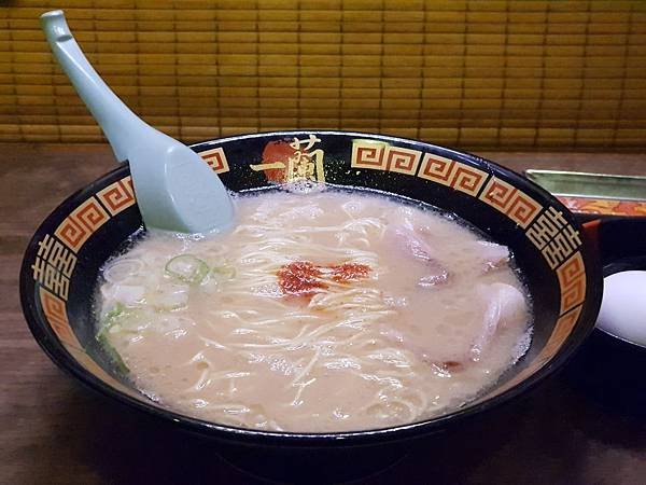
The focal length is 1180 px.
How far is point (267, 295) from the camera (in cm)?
47.2
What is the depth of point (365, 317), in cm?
45.6
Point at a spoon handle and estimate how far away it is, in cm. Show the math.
Pixel: (93, 87)
Opposite edges: (43, 14), (132, 146)
Size in pixels = √((132 - 43)² + (146 - 14)²) = 159 px
Physical size ≈ 6.9 cm
Depth = focal length · physical size / size in pixels = 1180 · 6.9 / 159 = 51.2 cm
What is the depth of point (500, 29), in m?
0.69
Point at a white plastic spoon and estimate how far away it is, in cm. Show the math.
Pixel: (144, 150)
Opposite edges: (41, 16), (213, 230)
Size in pixels = √((213 - 41)² + (230 - 16)²) = 275 px
Physical size ≈ 11.8 cm
Depth = focal length · physical size / size in pixels = 1180 · 11.8 / 275 = 50.6 cm
